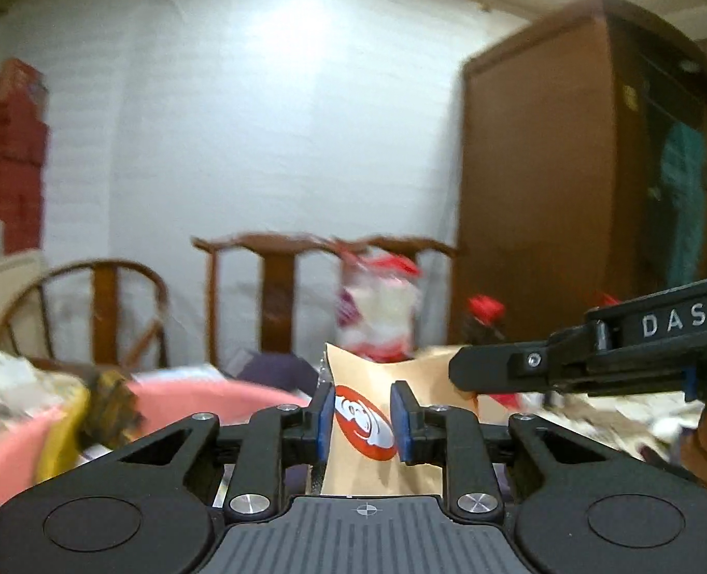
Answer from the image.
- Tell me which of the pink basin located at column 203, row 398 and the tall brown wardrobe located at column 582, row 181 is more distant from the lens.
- I'd go with the tall brown wardrobe.
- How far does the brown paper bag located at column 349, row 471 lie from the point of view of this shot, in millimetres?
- The brown paper bag located at column 349, row 471 sits about 127 millimetres away.
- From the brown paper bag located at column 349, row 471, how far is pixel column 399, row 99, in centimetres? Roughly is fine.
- That's roughly 162 centimetres.
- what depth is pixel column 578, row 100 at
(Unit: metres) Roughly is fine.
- Approximately 0.91 metres.
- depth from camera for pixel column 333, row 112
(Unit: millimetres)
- The camera is 1415 millimetres from pixel column 333, row 112.
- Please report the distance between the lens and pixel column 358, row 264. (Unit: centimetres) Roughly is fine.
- I'd estimate 64 centimetres.
